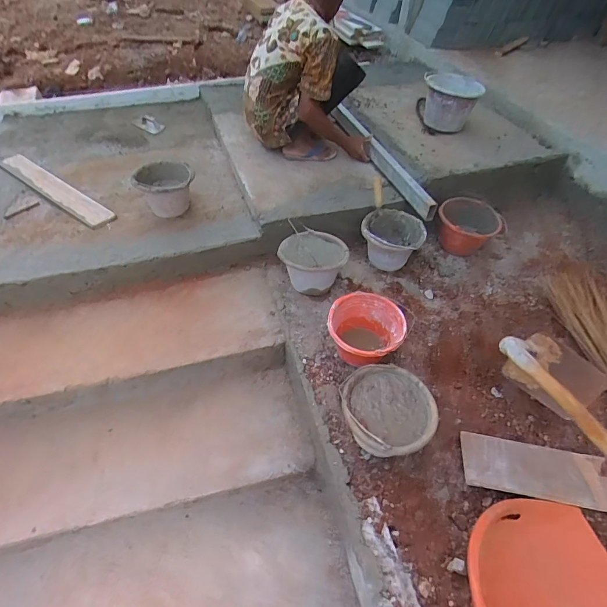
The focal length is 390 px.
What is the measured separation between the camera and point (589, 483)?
1017mm

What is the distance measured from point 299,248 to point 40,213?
1.241 metres

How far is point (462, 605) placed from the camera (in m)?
0.910

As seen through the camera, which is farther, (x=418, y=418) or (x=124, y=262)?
(x=124, y=262)

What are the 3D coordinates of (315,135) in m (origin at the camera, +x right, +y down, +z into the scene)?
(0.060, -0.849, 1.955)

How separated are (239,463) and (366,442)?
45.4 cm

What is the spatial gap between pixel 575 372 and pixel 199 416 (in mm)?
1157

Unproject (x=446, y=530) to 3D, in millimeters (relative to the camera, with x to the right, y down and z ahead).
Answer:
(375, 596, 1017)

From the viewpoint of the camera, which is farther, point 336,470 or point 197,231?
point 197,231

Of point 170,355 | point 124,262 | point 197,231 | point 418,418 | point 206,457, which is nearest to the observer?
point 418,418

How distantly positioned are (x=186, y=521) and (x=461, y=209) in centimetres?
150.5

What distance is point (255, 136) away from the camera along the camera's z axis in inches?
84.17

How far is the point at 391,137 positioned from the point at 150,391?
1555 mm

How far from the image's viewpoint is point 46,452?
1.276 meters

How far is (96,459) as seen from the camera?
4.184 feet

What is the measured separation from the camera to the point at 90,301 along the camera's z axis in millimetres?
1541

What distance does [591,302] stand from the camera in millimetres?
1387

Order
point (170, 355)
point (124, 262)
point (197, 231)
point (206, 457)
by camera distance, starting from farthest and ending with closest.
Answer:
1. point (197, 231)
2. point (124, 262)
3. point (170, 355)
4. point (206, 457)

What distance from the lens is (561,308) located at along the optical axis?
1393 mm

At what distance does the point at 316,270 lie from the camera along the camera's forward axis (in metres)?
1.401

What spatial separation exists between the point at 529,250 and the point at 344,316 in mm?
874

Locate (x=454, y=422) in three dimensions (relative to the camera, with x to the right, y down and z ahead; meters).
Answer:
(0.457, 0.360, 1.174)
